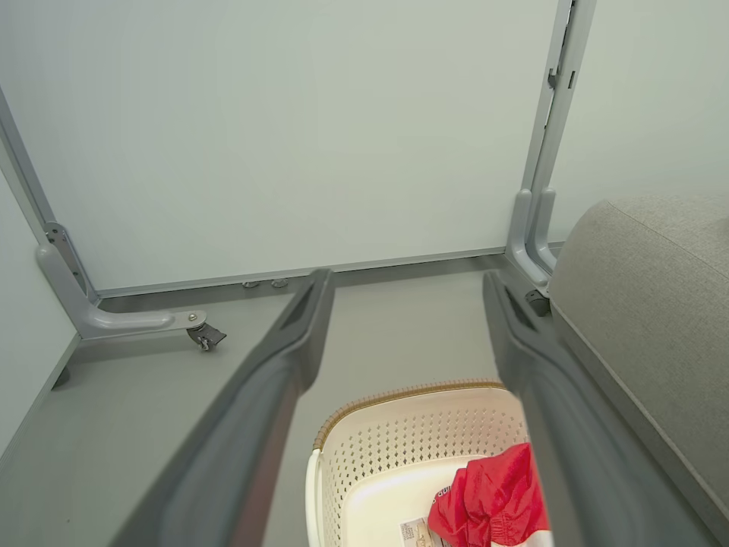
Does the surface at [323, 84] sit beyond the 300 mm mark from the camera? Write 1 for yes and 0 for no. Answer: 1
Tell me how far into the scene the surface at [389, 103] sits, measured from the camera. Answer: About 692 mm
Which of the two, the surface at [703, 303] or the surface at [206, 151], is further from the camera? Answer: The surface at [206, 151]
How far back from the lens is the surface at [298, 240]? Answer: About 815 mm
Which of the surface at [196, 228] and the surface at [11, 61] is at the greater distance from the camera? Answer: The surface at [196, 228]
